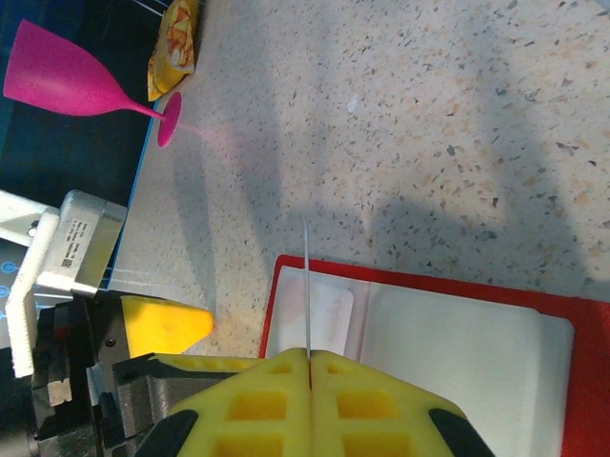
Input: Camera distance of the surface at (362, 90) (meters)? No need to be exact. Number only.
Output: 0.20
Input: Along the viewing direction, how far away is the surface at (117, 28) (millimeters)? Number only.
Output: 576
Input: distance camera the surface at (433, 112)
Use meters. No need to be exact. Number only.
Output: 0.16
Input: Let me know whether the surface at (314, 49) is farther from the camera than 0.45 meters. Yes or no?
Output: No
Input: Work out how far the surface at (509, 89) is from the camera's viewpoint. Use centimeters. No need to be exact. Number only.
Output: 13
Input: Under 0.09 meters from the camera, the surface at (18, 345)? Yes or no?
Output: No
